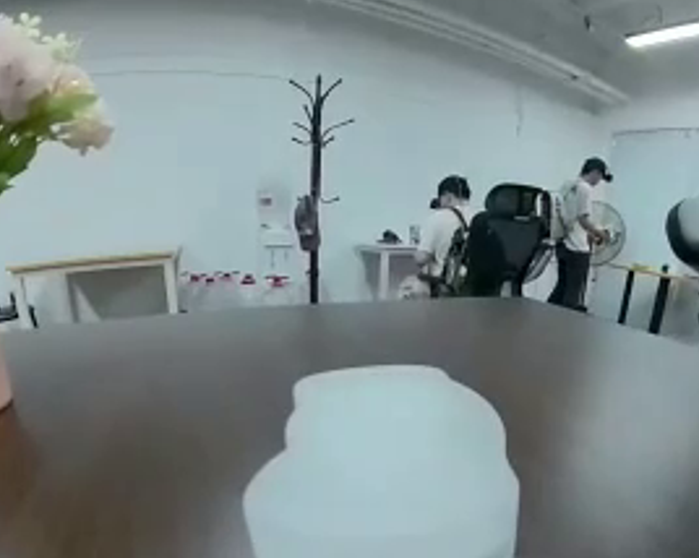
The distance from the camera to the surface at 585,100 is 4.1 metres.
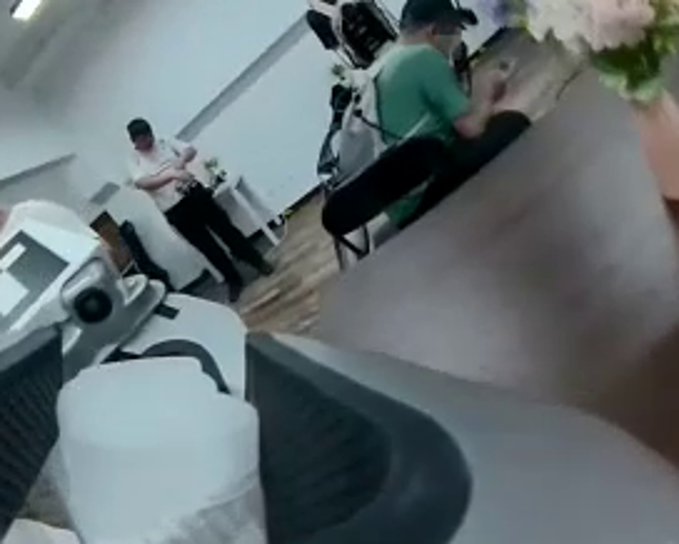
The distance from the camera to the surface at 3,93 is 2.3 metres.
